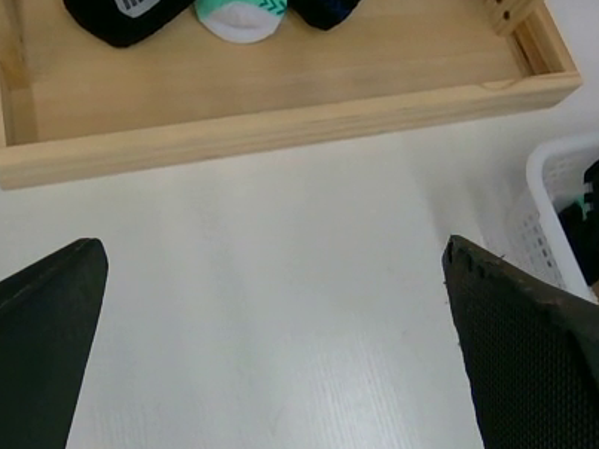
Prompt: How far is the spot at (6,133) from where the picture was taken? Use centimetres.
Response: 44.1 centimetres

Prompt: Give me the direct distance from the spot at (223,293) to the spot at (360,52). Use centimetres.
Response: 29.0 centimetres

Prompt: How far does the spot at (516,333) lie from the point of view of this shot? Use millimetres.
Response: 108 millimetres

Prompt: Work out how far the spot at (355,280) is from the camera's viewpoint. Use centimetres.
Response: 52.4 centimetres

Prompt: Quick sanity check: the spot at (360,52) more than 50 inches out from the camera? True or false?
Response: false

